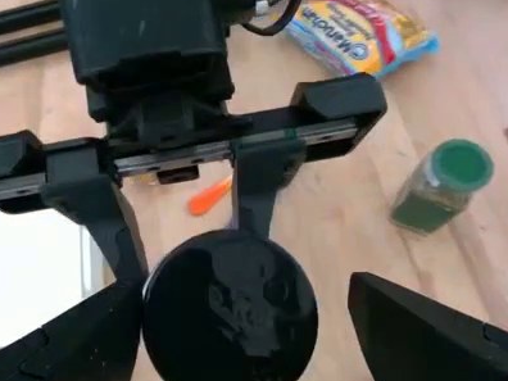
Would the centre of the photo get closer to the jar seen at (453,172) if the jar seen at (453,172) were nudged slightly leftward? -> yes
Was the camera aimed too far right to have the white cutting board seen at (0,268) centred? -> yes
